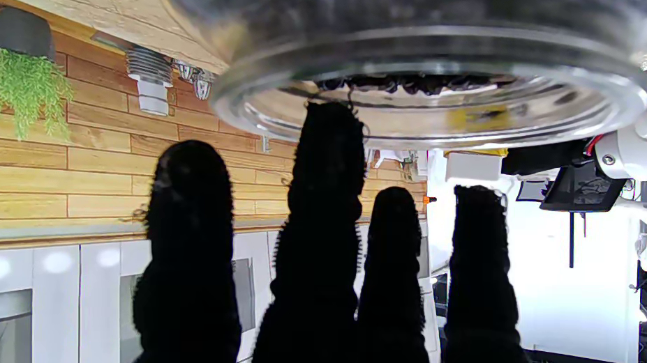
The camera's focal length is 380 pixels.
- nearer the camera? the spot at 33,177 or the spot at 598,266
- the spot at 33,177
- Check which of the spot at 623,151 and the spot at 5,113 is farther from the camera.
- the spot at 5,113
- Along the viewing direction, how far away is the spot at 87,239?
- 18.7 in
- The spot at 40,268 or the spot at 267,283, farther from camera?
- the spot at 267,283
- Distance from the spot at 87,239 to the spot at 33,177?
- 3.5 in
